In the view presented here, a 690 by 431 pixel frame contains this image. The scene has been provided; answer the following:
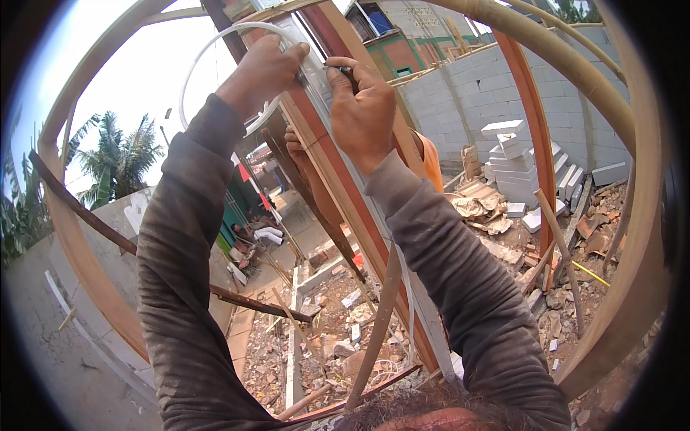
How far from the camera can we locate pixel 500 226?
7.066ft

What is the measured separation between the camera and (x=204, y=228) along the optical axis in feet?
0.69

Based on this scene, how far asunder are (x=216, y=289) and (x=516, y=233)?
2.86 metres

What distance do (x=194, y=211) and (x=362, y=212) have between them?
1.047 feet

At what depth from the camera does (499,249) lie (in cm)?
196.9

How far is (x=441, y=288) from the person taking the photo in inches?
9.98

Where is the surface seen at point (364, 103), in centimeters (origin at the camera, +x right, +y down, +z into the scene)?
(2.5, -12.1, 21.5)

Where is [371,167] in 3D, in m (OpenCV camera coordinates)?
(0.034, -0.054, 0.235)

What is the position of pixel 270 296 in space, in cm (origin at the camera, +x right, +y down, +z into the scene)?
(-138.9, 158.8, 405.2)

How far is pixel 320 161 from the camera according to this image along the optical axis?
40.6 cm

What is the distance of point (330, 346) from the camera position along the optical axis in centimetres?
181.5

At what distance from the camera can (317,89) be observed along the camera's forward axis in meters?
0.27

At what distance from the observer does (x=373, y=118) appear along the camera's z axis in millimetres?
216

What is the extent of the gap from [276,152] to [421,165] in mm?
438

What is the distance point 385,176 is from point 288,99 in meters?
0.26

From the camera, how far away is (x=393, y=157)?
0.23m

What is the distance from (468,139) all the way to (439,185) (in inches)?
149.73

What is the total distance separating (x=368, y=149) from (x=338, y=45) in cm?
33.3
